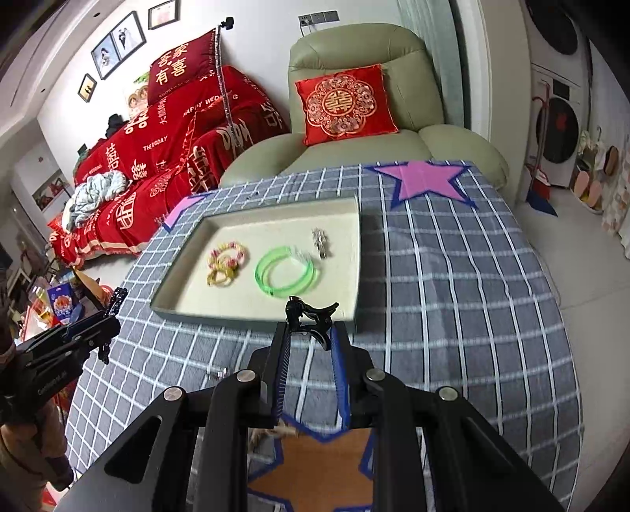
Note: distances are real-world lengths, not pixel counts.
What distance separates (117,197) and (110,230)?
355 mm

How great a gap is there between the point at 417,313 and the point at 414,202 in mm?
204

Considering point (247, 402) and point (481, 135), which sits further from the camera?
point (481, 135)

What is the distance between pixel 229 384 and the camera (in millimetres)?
68

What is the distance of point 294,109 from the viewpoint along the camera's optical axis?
41.93 inches

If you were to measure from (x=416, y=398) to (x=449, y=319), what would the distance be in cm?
19.6

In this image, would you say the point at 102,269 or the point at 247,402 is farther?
the point at 102,269

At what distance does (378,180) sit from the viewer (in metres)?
0.424

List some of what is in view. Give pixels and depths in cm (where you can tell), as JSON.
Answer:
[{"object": "red embroidered cushion", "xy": [347, 104], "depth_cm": 83.7}, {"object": "orange star", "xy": [327, 461], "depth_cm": 16.3}, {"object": "tray", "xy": [256, 317]}]

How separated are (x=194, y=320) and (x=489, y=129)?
1284mm

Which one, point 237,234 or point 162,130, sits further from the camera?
point 162,130

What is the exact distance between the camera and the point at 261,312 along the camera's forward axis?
0.287 m

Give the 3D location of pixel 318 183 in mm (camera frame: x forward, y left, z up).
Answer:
(466, -20, 171)

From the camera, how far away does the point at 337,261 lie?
12.36 inches

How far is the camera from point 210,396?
2.61 inches

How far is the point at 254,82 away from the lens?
4.251ft

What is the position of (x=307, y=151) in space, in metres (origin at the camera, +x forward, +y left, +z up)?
(0.913, 0.005, 0.482)

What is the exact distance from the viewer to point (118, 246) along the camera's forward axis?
1369mm
